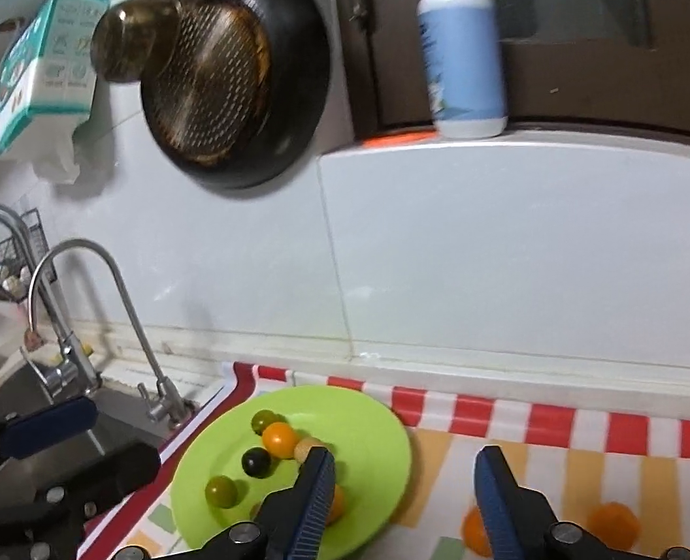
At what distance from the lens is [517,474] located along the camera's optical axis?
10.82 inches

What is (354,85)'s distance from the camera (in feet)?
1.208

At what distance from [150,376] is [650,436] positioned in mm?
640

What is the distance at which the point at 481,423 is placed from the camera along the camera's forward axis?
1.095 ft

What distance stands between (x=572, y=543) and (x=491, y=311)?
28.5 cm

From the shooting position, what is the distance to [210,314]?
49.5 cm

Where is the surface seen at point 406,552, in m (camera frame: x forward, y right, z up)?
(0.233, 0.038, -0.190)

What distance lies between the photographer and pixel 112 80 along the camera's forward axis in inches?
11.91

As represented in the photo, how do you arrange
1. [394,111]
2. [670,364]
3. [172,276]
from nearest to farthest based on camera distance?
[670,364]
[394,111]
[172,276]

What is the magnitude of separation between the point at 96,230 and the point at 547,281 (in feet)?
2.016

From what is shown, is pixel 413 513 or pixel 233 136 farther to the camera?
pixel 233 136

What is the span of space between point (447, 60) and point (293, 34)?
0.119 metres

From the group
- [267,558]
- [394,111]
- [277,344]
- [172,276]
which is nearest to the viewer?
[267,558]

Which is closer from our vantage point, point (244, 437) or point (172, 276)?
point (244, 437)

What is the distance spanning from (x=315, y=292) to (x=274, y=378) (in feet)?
0.394

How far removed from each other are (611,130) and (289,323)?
376 mm

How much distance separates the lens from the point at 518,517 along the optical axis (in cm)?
7.2

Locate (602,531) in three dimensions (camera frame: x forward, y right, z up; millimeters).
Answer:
(180, 163, -157)

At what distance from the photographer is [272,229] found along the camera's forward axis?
15.58 inches

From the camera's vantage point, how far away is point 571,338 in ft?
0.993

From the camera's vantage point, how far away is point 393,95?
1.179 feet

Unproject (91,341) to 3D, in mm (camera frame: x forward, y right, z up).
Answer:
(677, -505, -95)
